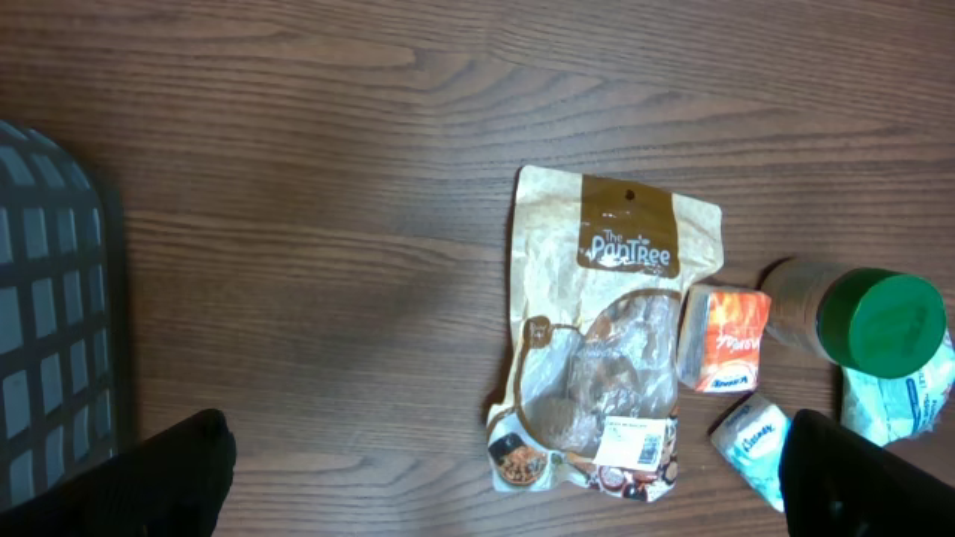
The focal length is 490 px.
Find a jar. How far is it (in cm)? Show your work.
Position in the image: (854, 313)
Opposite edges: (841, 364), (862, 268)
Apparent size = √((862 - 841)² + (364 - 268)²) = 98 px
True size ≈ 6.2 cm
Distance from the camera = focal length · true size / apparent size = 490 · 6.2 / 98 = 31.0 cm
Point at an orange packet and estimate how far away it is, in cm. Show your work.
Position in the image: (727, 312)
Opposite edges: (713, 390), (729, 289)
Apparent size = √((729 - 713)² + (390 - 289)²) = 102 px
True size ≈ 7.3 cm
Distance from the camera = focal length · true size / apparent size = 490 · 7.3 / 102 = 35.1 cm
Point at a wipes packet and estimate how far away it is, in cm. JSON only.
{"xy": [748, 439], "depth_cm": 35.6}
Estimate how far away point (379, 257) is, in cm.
33.0
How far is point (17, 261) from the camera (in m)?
0.203
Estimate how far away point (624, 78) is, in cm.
33.3
